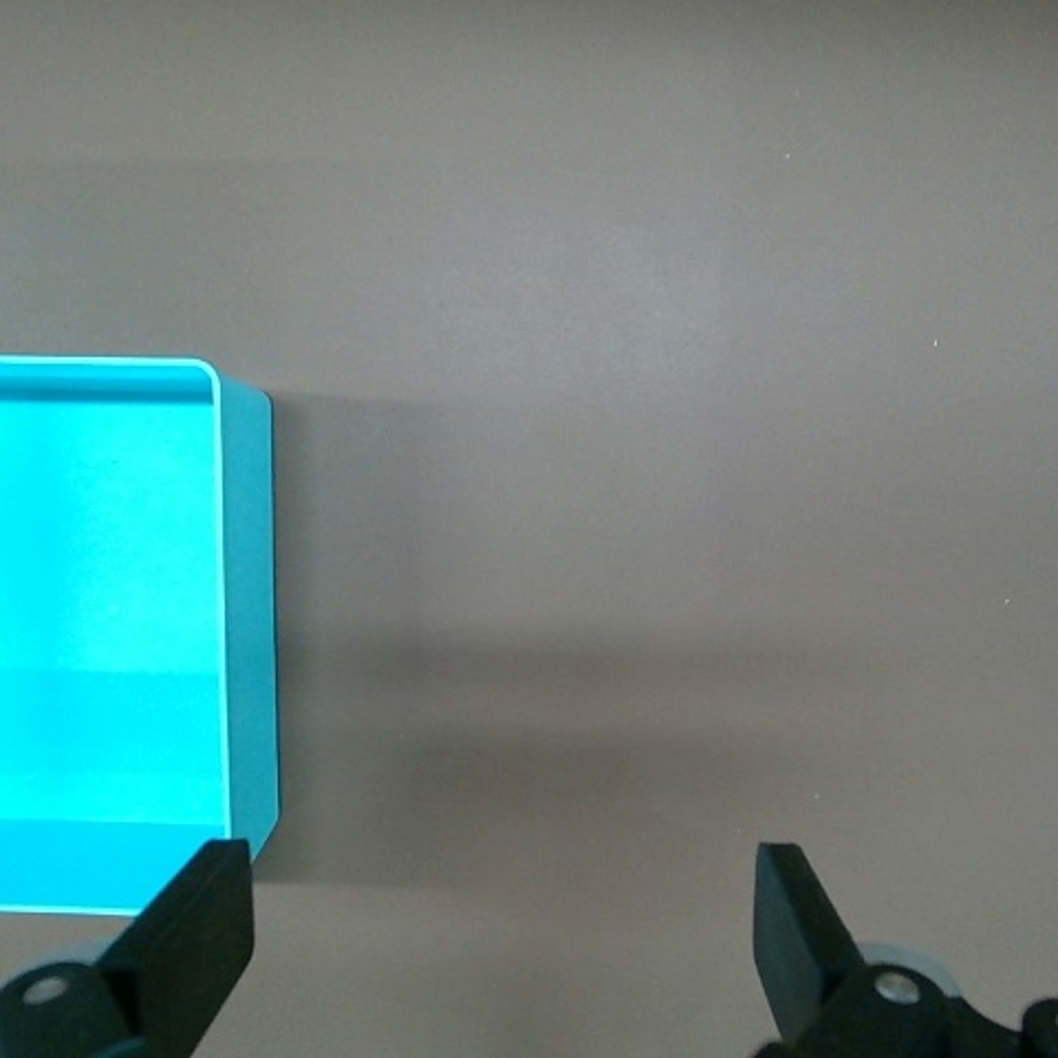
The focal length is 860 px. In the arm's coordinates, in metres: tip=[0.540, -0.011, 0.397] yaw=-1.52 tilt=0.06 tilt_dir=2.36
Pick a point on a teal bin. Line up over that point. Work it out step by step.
Teal bin: pixel (250, 620)
Where the gripper would land: (572, 555)
Gap right in the image ≈ -0.194 m
Gap up in the image ≈ -0.028 m
Image right, in the arm's axes = (cos(yaw), sin(yaw)) = (cos(-1.52), sin(-1.52)) = (0.051, -0.999)
Image up, in the arm's axes = (-sin(yaw), cos(yaw)) = (0.999, 0.051)
Move = gap right × image right + gap up × image up = -0.194 × (0.051, -0.999) + (-0.028) × (0.999, 0.051) = (-0.038, 0.192) m
Target = tip + move = (0.540, -0.011) + (-0.038, 0.192) = (0.502, 0.181) m
Length of the move = √((-0.038)² + 0.192²) = 0.196 m
Lined up before moving (within 0.02 m)? 0.196 ≥ 0.02, so no
